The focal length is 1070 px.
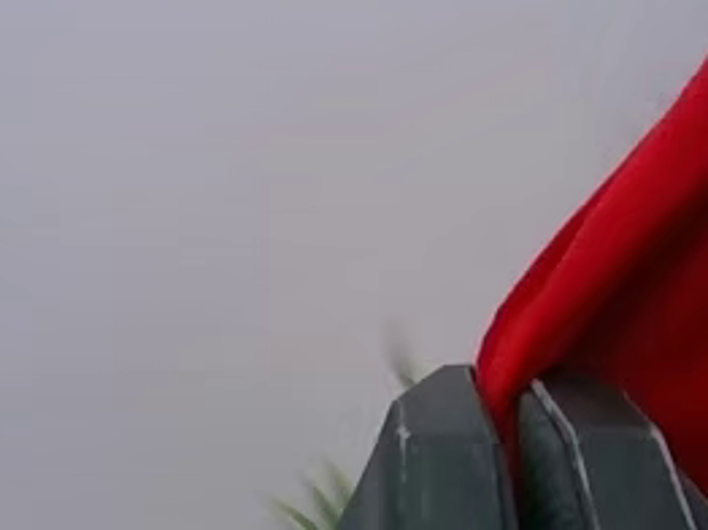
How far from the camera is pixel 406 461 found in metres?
0.07

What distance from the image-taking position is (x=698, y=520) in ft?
0.23

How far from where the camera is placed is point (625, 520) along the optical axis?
69 millimetres

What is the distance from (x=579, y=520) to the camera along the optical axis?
0.228ft

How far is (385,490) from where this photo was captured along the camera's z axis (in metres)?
0.07
